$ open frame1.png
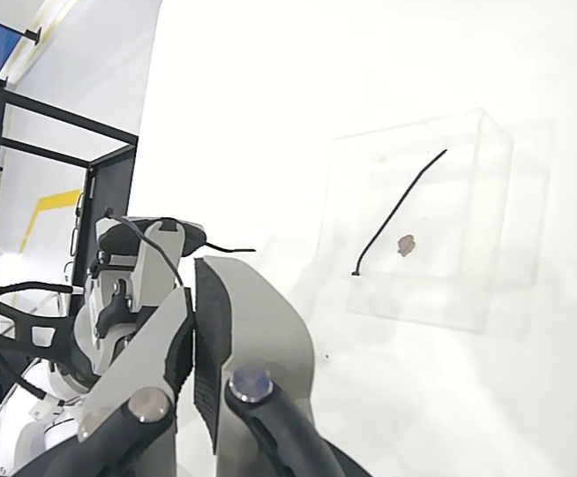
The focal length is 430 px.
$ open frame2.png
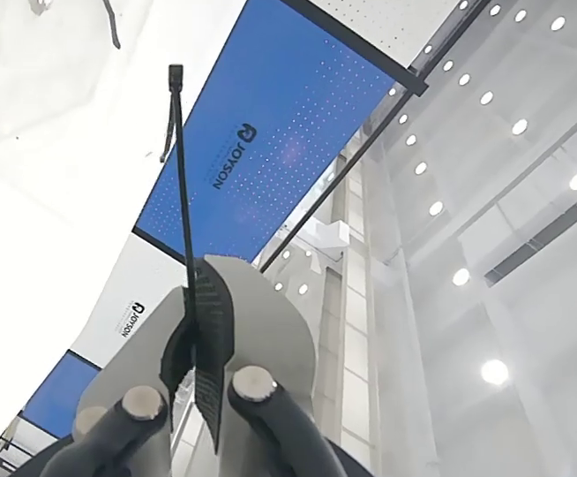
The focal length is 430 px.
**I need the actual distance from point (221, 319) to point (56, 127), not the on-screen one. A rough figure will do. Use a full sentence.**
The distance from point (221, 319) to point (56, 127) is 168 mm.

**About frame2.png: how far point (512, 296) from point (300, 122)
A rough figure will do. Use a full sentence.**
The distance separating point (512, 296) and point (300, 122) is roughly 2645 mm.

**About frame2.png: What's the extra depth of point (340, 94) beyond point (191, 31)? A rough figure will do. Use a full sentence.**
Relative to the camera, point (340, 94) is deeper than point (191, 31) by 1651 mm.

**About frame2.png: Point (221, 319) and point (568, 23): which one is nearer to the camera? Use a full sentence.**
Checking point (221, 319) against point (568, 23), the one with less depth is point (221, 319).

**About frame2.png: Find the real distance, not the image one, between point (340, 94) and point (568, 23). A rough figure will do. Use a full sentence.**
The distance separating point (340, 94) and point (568, 23) is roughly 4023 mm.

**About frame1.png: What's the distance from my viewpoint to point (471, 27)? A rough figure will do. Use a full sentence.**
Point (471, 27) is at a depth of 303 mm.

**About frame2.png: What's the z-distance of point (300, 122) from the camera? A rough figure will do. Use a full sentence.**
Point (300, 122) is at a depth of 2059 mm.

